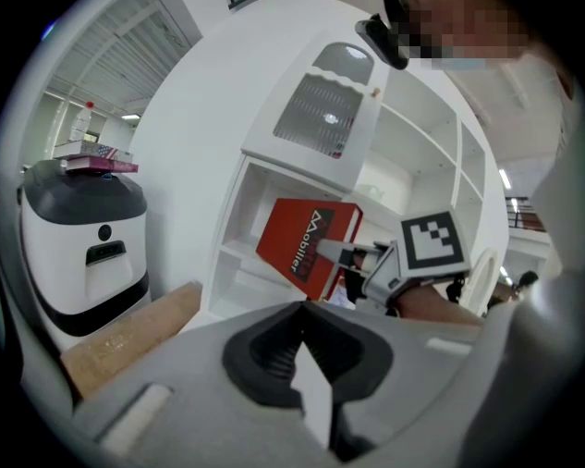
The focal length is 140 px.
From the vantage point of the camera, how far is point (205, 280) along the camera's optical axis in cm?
36.4

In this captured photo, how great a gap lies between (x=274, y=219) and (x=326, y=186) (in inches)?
6.15

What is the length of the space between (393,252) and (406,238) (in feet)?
0.06

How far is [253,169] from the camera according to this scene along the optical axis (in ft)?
1.20

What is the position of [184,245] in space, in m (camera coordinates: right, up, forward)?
(-0.538, -0.058, 0.594)

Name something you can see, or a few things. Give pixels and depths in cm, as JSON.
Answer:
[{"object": "red book", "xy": [305, 241], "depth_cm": 26.0}]

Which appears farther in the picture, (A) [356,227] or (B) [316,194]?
(B) [316,194]

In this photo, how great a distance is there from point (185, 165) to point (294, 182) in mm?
580

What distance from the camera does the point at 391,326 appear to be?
59mm

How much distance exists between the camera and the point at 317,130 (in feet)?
1.00

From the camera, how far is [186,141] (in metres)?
0.52

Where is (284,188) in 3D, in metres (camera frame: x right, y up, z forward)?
(-0.033, 0.180, 0.532)

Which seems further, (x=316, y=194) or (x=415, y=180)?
(x=415, y=180)

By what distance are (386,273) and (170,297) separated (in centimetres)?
71.3

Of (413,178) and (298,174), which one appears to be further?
(413,178)

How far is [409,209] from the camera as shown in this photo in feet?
1.79

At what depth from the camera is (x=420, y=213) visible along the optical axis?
4.37 inches

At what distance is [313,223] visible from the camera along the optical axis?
0.26 metres
